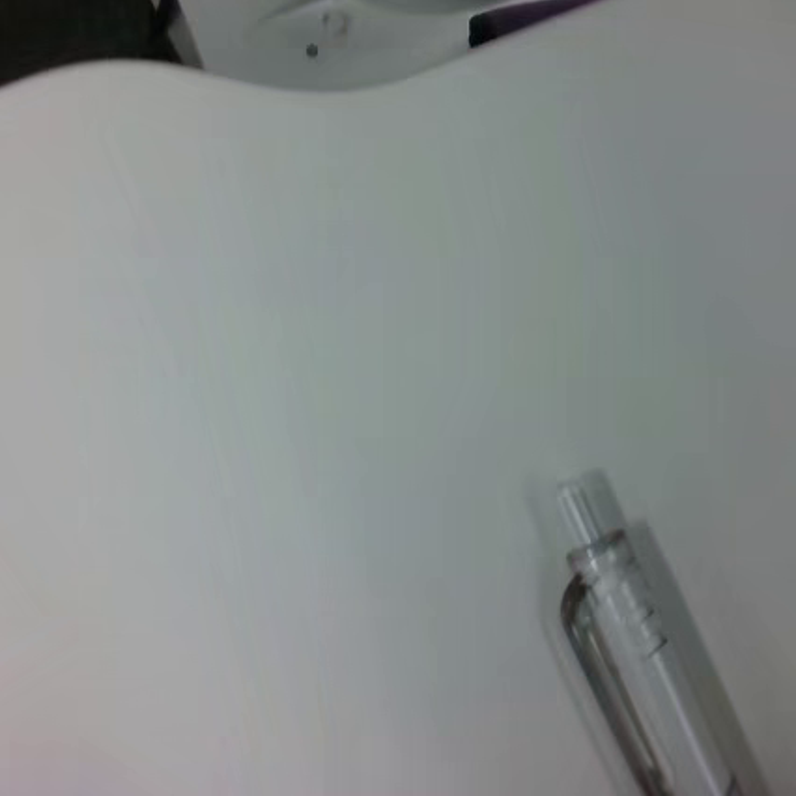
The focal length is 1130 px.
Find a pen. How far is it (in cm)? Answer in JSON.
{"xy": [645, 647], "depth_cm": 19.0}
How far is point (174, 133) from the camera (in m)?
0.206
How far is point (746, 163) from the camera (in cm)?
20.2
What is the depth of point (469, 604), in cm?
19.4
